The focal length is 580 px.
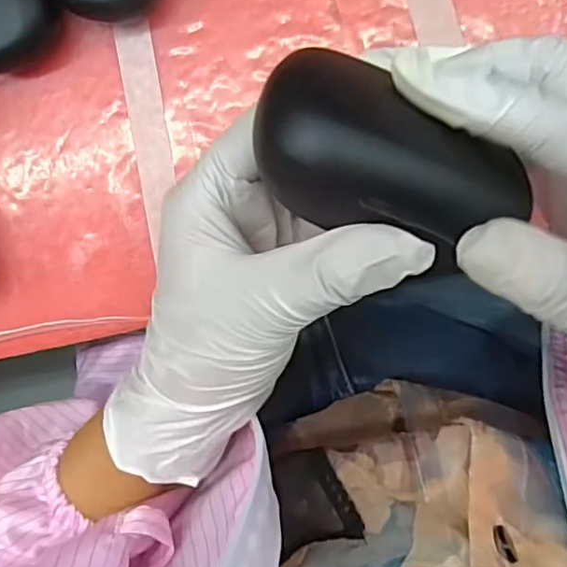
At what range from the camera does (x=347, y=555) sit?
0.628 ft

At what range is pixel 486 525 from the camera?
20.4 cm

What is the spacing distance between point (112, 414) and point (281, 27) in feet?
0.640

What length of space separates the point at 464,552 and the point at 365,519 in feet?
0.104

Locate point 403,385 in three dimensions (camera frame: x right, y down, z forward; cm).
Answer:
(5.9, 5.0, 30.5)

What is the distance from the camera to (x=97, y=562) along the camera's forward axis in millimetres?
196

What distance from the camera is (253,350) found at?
0.186 m

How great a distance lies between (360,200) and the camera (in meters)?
0.153

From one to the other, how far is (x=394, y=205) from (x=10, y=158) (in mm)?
236

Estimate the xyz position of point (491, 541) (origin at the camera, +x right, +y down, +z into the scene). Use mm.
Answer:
(65, 81, 201)

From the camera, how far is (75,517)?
9.54 inches

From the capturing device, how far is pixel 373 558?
0.191m

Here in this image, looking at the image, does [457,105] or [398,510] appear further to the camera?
[398,510]

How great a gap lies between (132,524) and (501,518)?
126 mm

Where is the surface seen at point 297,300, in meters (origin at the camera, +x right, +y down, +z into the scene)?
(0.004, 0.004, 0.171)

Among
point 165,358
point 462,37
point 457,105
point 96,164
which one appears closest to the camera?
point 457,105

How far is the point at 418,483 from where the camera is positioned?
8.58 inches

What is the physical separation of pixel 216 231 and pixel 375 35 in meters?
0.146

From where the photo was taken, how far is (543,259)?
6.13 inches

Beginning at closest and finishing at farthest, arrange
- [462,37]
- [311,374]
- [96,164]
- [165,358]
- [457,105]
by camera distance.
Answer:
[457,105], [165,358], [462,37], [96,164], [311,374]

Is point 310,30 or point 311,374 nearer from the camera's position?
point 310,30

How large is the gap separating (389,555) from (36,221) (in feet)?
0.774

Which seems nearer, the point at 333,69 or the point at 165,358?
the point at 333,69
